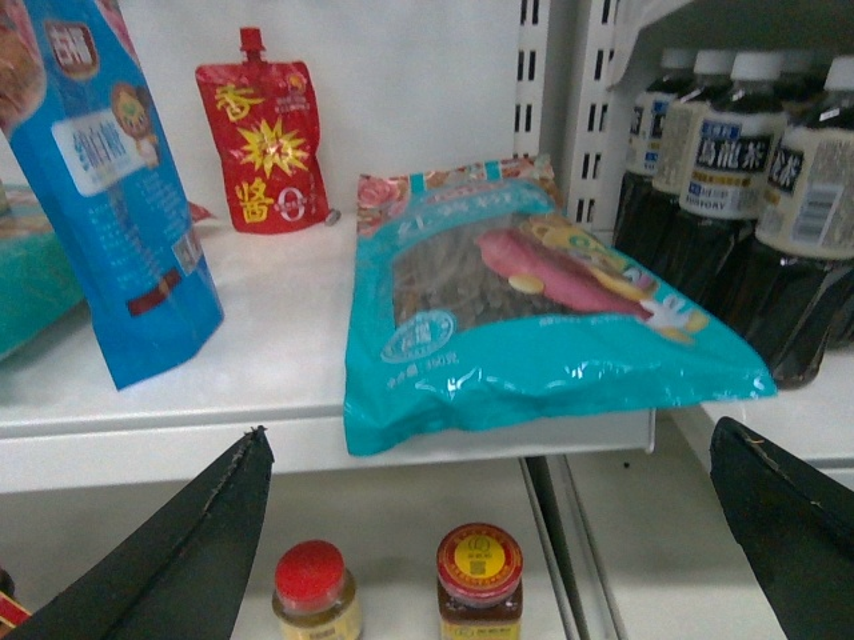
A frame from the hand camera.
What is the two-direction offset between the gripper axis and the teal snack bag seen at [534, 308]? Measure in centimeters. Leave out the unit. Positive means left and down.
(-4.3, 6.2)

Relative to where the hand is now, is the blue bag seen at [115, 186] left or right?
left

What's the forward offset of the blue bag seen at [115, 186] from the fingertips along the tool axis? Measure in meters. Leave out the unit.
0.204

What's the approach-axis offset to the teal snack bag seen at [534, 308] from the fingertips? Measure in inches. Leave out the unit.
6.9

